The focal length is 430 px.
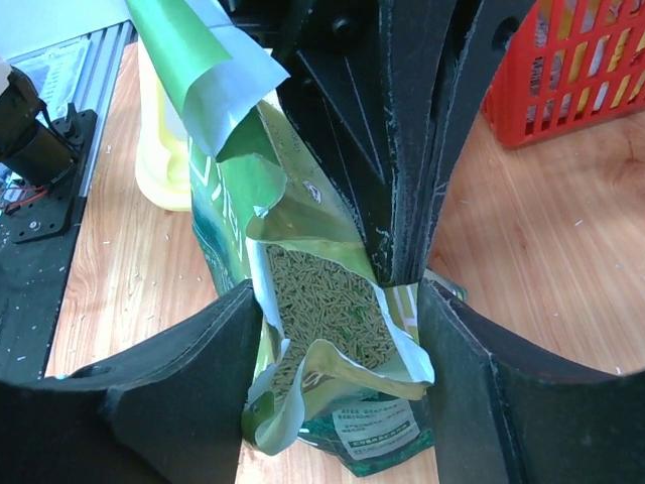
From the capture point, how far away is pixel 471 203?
37.3 centimetres

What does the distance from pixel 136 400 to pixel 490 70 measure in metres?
0.108

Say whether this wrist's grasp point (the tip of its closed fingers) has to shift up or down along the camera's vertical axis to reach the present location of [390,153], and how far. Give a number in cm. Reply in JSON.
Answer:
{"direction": "up", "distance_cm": 4.0}

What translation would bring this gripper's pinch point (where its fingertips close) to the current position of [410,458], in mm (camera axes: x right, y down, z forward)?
(55, 129, 140)

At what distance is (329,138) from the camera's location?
149mm

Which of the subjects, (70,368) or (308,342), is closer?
(308,342)

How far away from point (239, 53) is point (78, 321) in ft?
1.367

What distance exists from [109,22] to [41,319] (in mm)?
516

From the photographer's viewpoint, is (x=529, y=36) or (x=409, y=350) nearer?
(x=409, y=350)

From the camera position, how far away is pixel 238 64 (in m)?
0.099

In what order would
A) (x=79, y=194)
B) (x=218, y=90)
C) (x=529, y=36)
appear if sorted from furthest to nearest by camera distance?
1. (x=79, y=194)
2. (x=529, y=36)
3. (x=218, y=90)

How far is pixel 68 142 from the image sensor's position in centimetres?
54.0

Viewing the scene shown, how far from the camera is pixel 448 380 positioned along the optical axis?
101 mm

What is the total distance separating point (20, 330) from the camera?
0.441m

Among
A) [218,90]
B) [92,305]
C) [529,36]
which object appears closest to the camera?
[218,90]

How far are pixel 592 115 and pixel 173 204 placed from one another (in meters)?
0.359

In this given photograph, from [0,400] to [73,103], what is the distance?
63.7 centimetres

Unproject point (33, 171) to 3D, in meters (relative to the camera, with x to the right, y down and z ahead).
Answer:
(-0.331, -0.081, 0.504)

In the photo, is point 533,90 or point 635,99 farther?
point 635,99

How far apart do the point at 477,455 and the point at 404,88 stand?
8.1 cm

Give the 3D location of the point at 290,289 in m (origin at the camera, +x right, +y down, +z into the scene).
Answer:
(-0.009, 0.014, 0.129)

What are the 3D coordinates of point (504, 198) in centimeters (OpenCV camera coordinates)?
(15.7, -3.8, 36.7)

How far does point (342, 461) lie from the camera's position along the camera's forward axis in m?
0.281

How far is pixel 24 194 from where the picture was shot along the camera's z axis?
534mm

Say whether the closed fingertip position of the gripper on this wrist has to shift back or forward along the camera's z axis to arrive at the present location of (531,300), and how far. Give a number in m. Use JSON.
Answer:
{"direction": "forward", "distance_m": 0.169}

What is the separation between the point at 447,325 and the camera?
0.335 ft

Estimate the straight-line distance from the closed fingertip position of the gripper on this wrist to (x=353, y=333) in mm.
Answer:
19
